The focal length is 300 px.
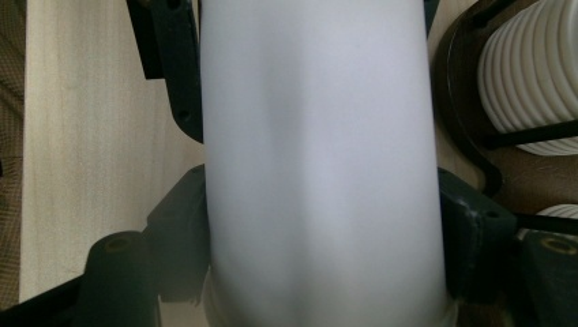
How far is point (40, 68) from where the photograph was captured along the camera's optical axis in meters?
0.136

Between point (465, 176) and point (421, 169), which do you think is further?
point (465, 176)

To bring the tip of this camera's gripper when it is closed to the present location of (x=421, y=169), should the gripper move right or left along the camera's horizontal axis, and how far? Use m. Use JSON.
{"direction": "right", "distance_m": 0.018}

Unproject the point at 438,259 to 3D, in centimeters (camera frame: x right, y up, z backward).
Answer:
(3.2, -2.1, -6.3)

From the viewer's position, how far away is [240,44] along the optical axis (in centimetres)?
5.5

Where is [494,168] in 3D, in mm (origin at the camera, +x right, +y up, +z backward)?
(105, -3, -150)

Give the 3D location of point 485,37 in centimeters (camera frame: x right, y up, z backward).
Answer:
(10.3, 6.6, -15.3)

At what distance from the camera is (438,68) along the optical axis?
0.512 feet

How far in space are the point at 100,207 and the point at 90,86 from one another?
0.057 m

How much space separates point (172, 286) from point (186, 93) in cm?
4.1

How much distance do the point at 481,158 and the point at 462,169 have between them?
0.011 m

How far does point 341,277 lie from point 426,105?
3.9 centimetres

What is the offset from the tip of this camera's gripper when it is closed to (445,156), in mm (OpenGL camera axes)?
(75, 10, -45)

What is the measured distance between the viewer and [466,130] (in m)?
0.148

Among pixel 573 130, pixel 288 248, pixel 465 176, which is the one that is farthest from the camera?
pixel 465 176

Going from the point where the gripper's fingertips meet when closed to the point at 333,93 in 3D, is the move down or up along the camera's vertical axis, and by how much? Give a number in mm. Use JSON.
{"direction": "up", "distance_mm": 19}

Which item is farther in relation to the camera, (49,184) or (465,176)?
(465,176)

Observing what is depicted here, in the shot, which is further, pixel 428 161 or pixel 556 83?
pixel 556 83

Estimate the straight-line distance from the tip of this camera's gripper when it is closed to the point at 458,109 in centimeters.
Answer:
9.1

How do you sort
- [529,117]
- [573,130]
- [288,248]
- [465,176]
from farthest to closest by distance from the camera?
[465,176] > [529,117] > [573,130] > [288,248]

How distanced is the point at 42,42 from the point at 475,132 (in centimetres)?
21.3

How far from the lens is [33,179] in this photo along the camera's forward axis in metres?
0.132

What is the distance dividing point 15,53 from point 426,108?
0.287 meters

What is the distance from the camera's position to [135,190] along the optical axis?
0.136m

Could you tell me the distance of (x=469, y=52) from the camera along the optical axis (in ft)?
0.496

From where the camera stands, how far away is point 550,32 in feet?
0.379

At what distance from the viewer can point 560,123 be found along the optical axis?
0.376 feet
